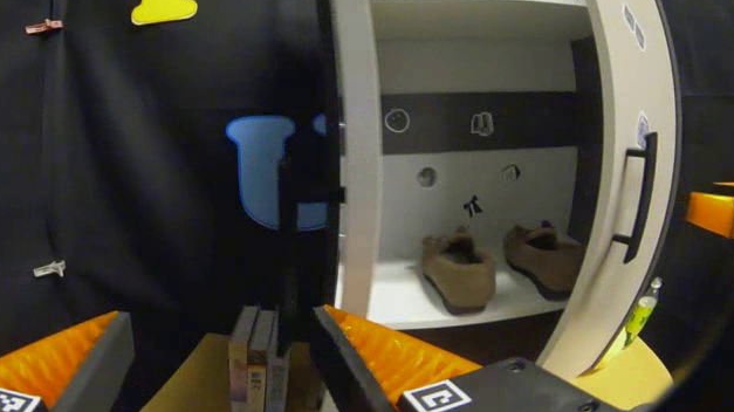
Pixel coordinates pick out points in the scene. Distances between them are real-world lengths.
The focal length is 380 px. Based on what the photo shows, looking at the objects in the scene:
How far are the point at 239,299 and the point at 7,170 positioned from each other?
0.69 meters

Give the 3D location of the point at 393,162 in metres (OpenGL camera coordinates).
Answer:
(0.051, 0.088, -0.689)

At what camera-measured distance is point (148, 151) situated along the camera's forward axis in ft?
2.53

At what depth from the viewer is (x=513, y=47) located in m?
0.66

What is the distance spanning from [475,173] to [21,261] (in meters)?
0.99

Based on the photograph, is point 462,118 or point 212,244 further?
point 212,244

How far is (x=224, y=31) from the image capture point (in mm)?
738

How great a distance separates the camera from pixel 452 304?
19.46 inches

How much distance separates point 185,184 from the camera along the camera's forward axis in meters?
0.82

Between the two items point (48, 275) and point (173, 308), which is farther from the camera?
point (173, 308)

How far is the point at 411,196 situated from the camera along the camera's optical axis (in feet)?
2.33

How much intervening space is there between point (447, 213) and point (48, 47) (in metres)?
1.03

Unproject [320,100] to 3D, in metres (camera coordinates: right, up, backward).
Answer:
(-0.100, 0.273, -0.822)

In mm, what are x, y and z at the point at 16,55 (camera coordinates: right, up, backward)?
(-755, 366, -488)

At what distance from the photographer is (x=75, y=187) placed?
70.7 cm

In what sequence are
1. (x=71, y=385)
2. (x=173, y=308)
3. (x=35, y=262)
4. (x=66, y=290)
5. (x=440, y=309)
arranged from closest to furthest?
(x=71, y=385), (x=440, y=309), (x=35, y=262), (x=66, y=290), (x=173, y=308)

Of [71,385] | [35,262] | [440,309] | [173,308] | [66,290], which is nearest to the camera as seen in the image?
[71,385]

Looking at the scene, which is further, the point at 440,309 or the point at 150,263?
the point at 150,263

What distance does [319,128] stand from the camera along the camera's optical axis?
0.84m

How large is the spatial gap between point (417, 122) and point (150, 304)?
85.7 centimetres

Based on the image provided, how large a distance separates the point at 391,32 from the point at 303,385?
2.388 ft

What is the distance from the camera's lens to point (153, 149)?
2.540ft

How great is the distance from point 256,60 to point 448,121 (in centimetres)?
46.3
